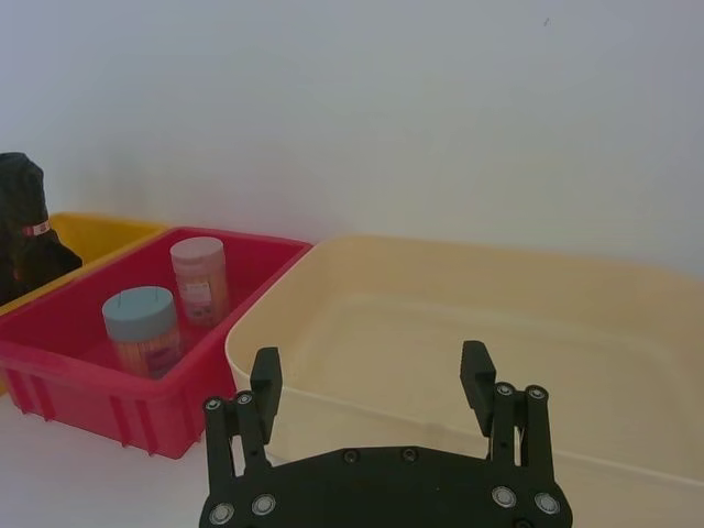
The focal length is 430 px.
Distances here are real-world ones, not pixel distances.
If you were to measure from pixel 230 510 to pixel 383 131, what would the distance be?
37.6cm

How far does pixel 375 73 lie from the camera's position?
40.0 centimetres

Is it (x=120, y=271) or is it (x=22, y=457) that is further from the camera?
(x=120, y=271)

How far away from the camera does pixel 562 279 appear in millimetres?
415

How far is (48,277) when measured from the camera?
46.1 cm

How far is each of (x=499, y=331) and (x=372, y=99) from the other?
0.26 metres

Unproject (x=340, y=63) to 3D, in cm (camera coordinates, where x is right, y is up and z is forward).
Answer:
(-1.3, 18.9, 40.5)

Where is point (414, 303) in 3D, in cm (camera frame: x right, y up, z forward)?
(6.4, -4.2, 46.3)

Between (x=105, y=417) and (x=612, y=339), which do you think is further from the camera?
(x=612, y=339)

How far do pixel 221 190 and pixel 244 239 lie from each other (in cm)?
7.1

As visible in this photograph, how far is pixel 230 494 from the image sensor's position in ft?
0.34

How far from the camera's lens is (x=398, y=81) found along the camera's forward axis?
0.40m

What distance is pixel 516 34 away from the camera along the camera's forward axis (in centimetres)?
35.5

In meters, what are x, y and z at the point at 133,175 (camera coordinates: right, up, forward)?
(-0.270, 0.109, 0.526)

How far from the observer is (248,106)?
44.9cm

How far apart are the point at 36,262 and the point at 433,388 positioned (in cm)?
42.3

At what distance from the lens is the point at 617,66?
34.4 centimetres

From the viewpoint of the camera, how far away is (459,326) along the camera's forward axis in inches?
17.13

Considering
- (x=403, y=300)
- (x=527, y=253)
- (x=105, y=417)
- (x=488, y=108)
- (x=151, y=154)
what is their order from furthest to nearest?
(x=151, y=154) → (x=403, y=300) → (x=527, y=253) → (x=488, y=108) → (x=105, y=417)

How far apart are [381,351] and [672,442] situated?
0.23 m

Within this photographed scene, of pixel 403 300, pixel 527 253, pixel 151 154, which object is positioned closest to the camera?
pixel 527 253

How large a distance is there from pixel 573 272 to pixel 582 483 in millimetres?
260

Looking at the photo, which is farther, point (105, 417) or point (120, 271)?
point (120, 271)
